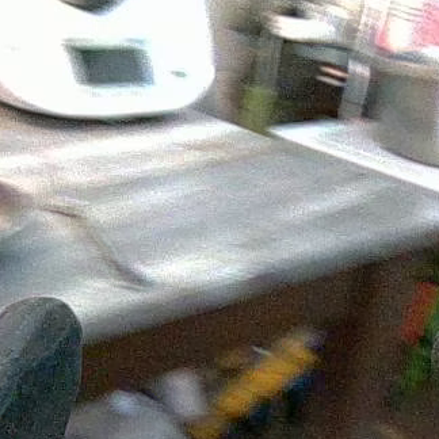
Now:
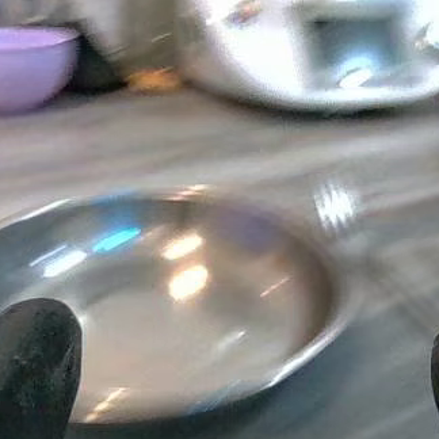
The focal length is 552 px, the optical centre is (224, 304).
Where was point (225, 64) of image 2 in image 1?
[6, 82]
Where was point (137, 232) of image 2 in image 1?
out of view
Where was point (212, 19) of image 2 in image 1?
out of view
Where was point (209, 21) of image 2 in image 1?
out of view
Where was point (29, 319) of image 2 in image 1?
on the gripper
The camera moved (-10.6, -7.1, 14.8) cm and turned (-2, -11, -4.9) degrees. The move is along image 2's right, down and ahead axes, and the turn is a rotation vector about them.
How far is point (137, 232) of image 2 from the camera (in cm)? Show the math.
Match in image 1: out of view, so can't triangulate
Estimated depth ≈ 27.7 cm
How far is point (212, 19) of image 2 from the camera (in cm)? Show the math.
Match in image 1: out of view, so can't triangulate
Estimated depth ≈ 50.0 cm
